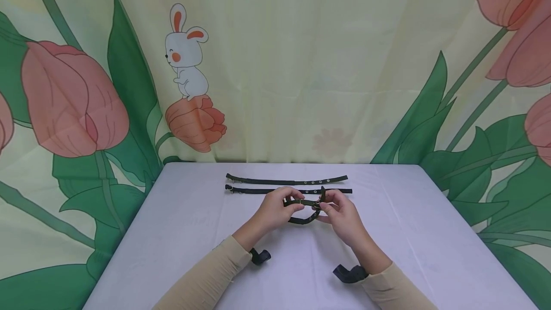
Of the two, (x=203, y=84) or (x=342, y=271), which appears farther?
(x=203, y=84)

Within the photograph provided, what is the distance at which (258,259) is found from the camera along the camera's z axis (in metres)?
0.47

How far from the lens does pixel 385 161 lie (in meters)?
0.80

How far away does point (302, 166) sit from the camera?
2.561 feet

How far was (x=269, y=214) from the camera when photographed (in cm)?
45.7

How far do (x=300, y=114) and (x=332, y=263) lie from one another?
1.559 ft

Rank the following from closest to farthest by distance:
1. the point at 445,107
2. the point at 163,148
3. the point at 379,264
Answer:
the point at 379,264, the point at 445,107, the point at 163,148

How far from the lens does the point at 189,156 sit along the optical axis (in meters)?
0.78

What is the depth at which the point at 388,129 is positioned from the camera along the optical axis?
2.292ft

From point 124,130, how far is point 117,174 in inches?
5.36

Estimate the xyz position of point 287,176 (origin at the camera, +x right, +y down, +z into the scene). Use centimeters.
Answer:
(5.5, 8.5, 73.1)

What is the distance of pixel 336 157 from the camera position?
78.6cm

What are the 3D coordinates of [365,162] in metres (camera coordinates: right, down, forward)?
(0.374, 0.030, 0.807)

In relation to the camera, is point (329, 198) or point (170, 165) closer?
point (329, 198)

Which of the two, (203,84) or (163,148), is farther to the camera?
(163,148)

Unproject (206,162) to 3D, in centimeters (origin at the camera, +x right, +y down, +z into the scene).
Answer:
(-26.4, 3.1, 79.3)

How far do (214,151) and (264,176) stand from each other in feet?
0.78

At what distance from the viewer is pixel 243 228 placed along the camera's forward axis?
0.46m

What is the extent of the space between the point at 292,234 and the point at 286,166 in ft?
0.94

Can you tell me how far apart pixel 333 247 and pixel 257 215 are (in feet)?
0.82

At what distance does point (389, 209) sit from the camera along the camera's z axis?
643 mm

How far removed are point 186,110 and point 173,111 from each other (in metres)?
0.04

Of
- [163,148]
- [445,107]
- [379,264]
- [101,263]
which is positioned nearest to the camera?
[379,264]
